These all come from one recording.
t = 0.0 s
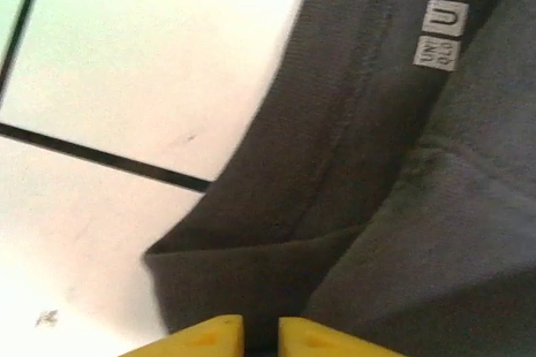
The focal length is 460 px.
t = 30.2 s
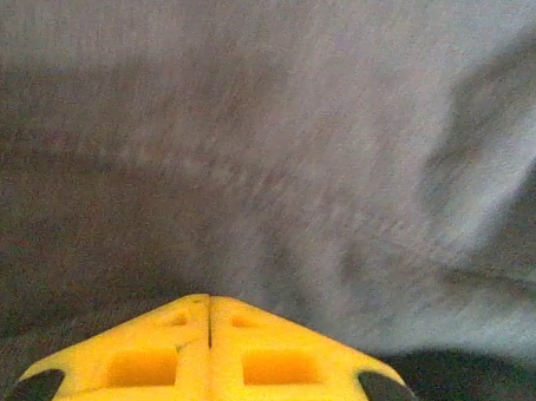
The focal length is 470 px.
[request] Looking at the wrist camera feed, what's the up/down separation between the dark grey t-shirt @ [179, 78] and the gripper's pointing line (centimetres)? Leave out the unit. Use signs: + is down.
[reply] -4.2
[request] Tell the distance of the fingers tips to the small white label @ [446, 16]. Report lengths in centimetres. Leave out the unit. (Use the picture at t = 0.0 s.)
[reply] 9.8
